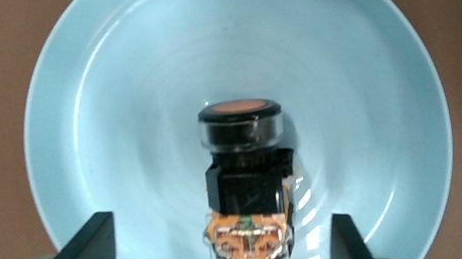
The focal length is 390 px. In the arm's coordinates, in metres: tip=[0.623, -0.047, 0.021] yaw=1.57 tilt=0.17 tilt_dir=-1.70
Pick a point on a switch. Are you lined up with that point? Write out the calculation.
Switch: at (221, 239)
Where the gripper would land: (222, 236)
Error right in the image ≈ 0.001 m
Error up in the image ≈ 0.001 m
Image right, in the arm's axes = (cos(yaw), sin(yaw)) = (cos(1.57), sin(1.57)) = (0.001, 1.000)
Image up, in the arm's axes = (-sin(yaw), cos(yaw)) = (-1.000, 0.001)
Move = error right · image right + error up · image up = 0.001 · (0.001, 1.000) + 0.001 · (-1.000, 0.001) = (-0.001, 0.001) m
Target = tip + move = (0.623, -0.047) + (-0.001, 0.001) = (0.622, -0.046) m
Distance to move = √((-0.001)² + 0.001²) = 0.001 m
Lined up (within 0.02 m)? 0.001 < 0.02, so yes
